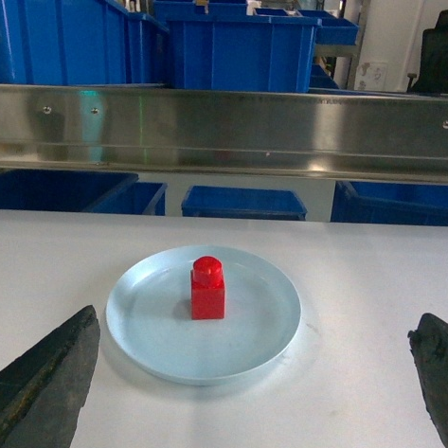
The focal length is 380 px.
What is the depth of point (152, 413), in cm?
28.4
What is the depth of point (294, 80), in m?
0.915
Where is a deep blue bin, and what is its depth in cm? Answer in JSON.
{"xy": [359, 201], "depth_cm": 77.8}
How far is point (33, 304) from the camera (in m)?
0.377
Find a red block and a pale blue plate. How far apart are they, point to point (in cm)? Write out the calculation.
Red block: at (207, 272), depth ~ 34.3 cm
Pale blue plate: at (182, 349), depth ~ 33.5 cm
Offset across the image ~ 7.1 cm
Depth offset = 34.3 - 33.5 = 0.8 cm
Straight-line distance = sqrt(offset across the image**2 + depth offset**2) = sqrt(7.1**2 + 0.8**2) = 7.1 cm
